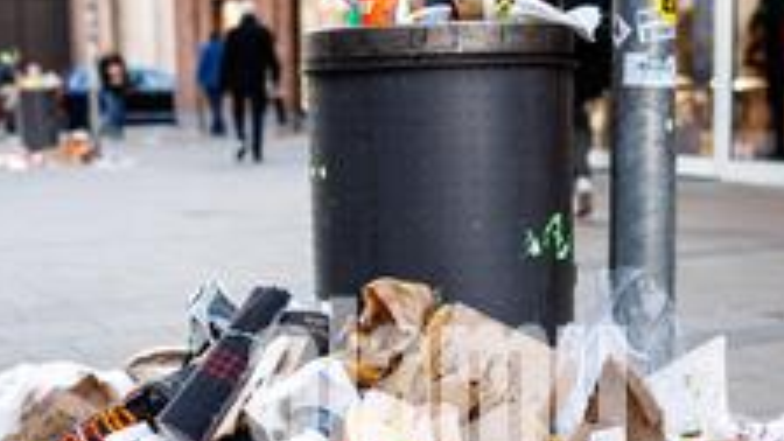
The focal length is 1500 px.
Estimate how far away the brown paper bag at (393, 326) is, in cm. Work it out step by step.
Opposite edges: (398, 278), (368, 388)
Real span ~ 28.5 cm
Span in pixels = sqrt((398 - 368)**2 + (388 - 278)**2) = 114 px
Distance from the camera = focal length * real span / span in pixels = 1500 * 28.5 / 114 = 375.0 cm
